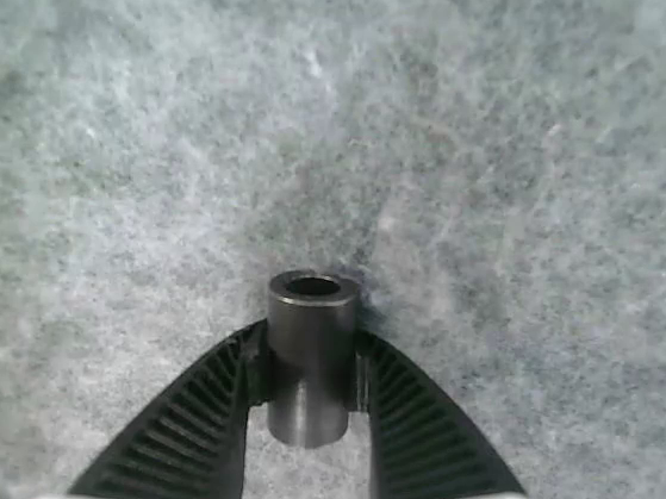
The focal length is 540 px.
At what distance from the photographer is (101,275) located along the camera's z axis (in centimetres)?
12.4

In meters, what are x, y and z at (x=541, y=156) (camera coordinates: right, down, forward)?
(0.043, -0.019, 0.112)

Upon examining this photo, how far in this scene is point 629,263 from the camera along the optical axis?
118 millimetres

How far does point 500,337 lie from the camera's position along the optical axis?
0.12 metres

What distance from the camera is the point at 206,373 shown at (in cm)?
10.6

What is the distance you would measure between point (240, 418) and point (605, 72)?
97 millimetres

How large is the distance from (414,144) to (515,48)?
2.6cm

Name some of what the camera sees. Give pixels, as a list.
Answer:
- black sleeve (312,297)

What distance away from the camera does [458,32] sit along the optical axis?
10.5 cm

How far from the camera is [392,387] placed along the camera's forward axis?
10.4 centimetres

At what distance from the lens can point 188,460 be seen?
87 millimetres

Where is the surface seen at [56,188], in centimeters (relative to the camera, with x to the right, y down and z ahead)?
(-6.0, -1.3, 11.8)

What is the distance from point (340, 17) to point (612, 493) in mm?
131

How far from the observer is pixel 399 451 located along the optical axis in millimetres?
89

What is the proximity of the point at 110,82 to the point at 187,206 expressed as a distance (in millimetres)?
29
